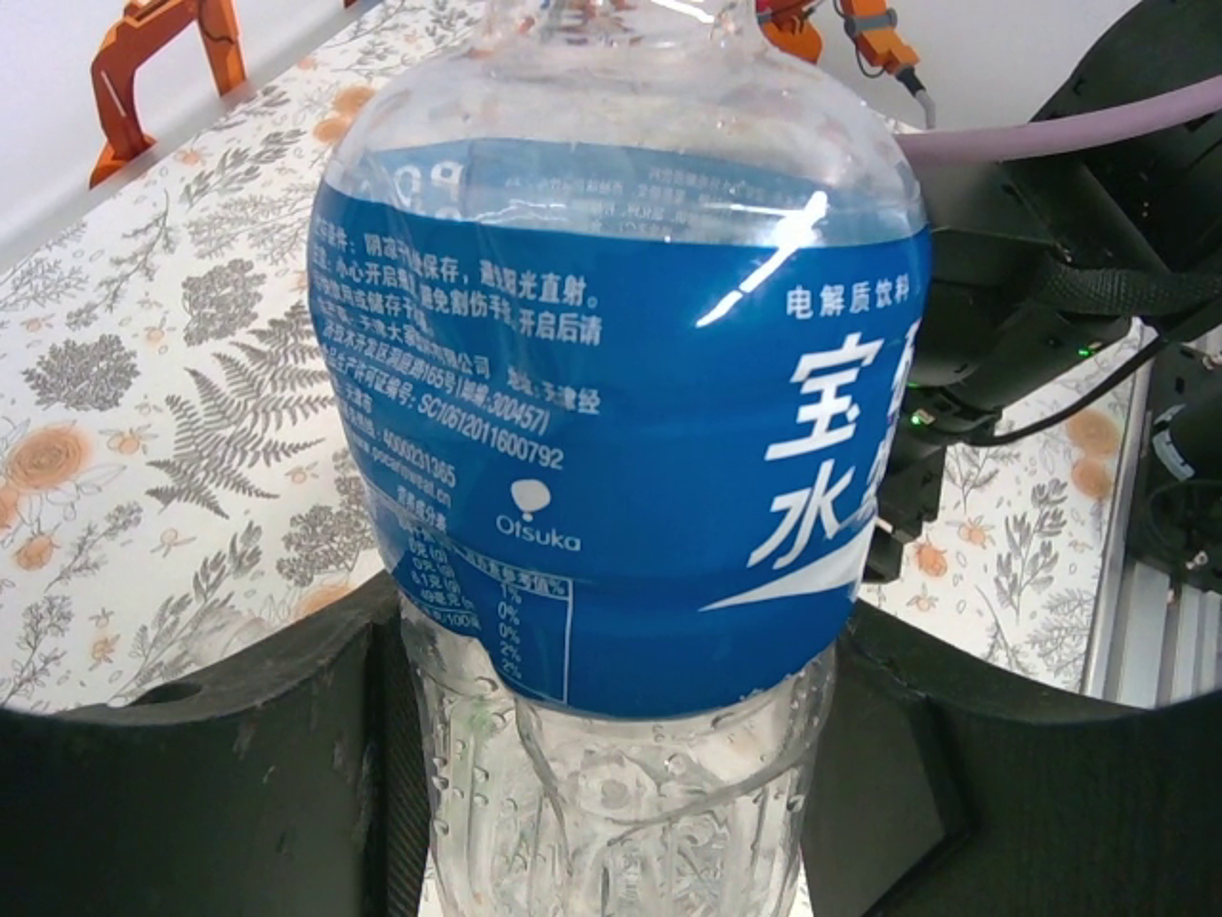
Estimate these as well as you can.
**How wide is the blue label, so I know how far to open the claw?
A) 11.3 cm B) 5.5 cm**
B

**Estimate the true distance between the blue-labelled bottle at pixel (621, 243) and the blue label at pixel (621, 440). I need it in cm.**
1.5 cm.

